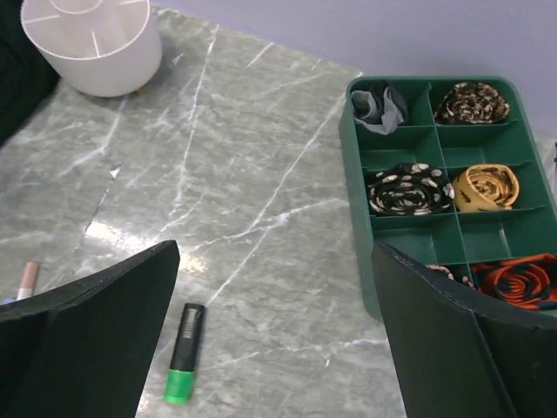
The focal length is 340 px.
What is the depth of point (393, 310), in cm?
12.1
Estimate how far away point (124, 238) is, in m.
0.431
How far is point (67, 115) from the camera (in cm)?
47.5
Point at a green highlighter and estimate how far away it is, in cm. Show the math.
Location: (184, 348)
Endpoints: (173, 351), (198, 356)
Size in pixels = √((198 − 173)² + (356 − 351)²) = 25 px
Physical size ≈ 2.8 cm
Distance = focal length × physical size ÷ size in pixels = 340 × 2.8 ÷ 25 = 38.1 cm
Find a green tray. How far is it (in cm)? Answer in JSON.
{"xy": [355, 201], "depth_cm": 42.9}
